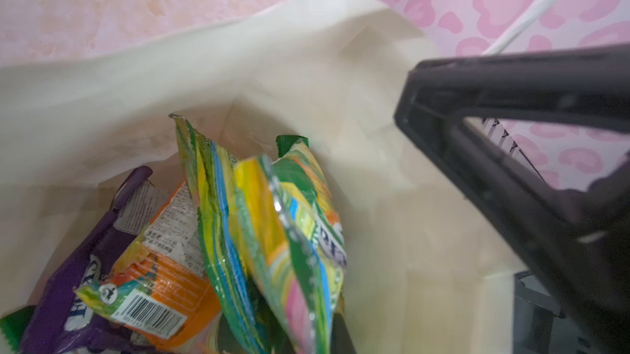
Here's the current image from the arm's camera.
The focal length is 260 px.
Width of the barcode seen at (149,316) please. (in millimetres) A rough figure will do. Format: JSON Answer: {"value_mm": 19}
Before I go further, how long is the barcode seen at (149,316) (millimetres)? A rough figure will do. Format: JSON Answer: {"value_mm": 35}
Give an estimate of the distance between the barcode seen at (149,316) and the purple packet seen at (65,327). (in millimetres) A rough figure will do. Format: JSON Answer: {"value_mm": 47}
Give me the depth of the barcode seen at (149,316). (in millimetres) A rough figure will do. Format: JSON Answer: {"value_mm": 153}
